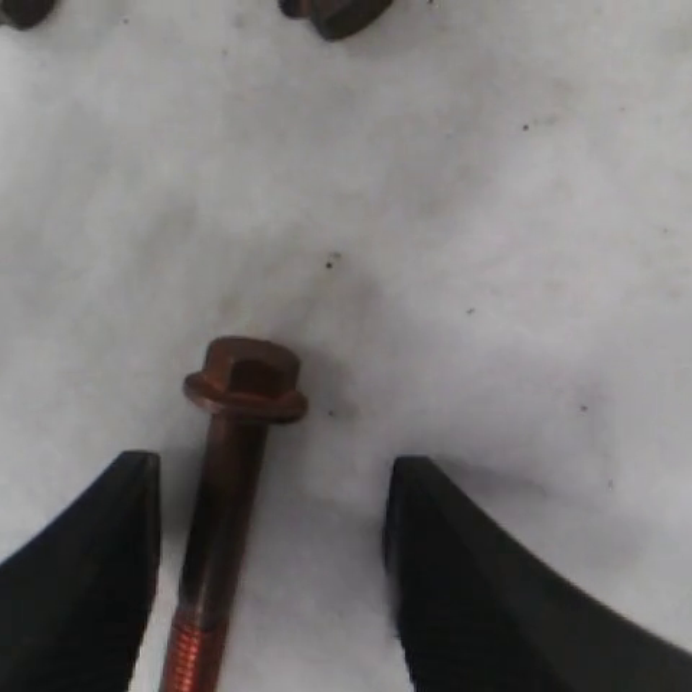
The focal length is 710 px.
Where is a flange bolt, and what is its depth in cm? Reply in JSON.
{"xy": [238, 477], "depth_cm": 11.8}
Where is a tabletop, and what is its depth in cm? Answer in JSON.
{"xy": [496, 260], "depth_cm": 11.7}
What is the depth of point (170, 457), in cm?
12.5
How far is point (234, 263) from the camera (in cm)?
12.1
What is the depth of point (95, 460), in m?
0.126
